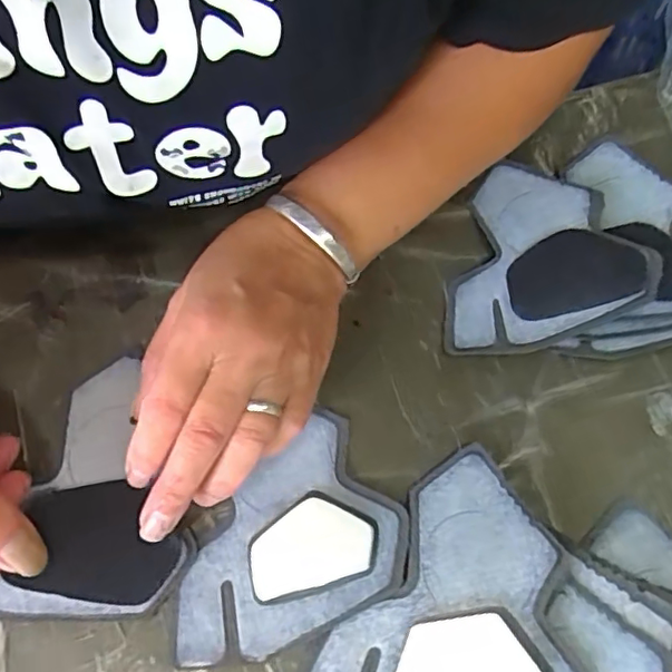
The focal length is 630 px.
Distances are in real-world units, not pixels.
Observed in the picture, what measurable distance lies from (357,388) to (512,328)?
0.084m

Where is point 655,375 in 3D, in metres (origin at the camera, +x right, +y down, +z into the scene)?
(0.162, 0.020, 0.320)

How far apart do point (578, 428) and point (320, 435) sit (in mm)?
126

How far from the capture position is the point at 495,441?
1.008 ft

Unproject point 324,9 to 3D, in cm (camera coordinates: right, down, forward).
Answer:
(-0.4, -11.8, 22.8)

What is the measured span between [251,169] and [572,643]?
238mm

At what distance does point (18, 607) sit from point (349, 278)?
204 millimetres

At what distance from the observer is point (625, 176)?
35.6cm

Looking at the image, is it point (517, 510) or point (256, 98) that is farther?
point (517, 510)

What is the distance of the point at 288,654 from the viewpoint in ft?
0.868

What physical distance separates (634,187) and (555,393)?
0.130 m

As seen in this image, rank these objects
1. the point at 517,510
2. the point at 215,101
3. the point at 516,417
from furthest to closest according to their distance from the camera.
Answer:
the point at 516,417
the point at 517,510
the point at 215,101

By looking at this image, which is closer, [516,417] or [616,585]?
[616,585]

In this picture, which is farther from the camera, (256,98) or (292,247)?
(292,247)

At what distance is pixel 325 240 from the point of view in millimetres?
288

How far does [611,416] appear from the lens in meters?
0.312

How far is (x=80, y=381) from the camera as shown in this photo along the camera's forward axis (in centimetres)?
31.4

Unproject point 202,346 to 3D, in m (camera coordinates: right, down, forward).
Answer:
(-0.055, 0.004, 0.258)

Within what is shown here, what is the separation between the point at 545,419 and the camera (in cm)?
31.1

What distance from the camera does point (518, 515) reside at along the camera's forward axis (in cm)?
27.9

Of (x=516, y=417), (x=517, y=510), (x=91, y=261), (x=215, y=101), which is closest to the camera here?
(x=215, y=101)

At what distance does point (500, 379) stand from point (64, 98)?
0.760 ft

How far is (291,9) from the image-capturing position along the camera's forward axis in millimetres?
224
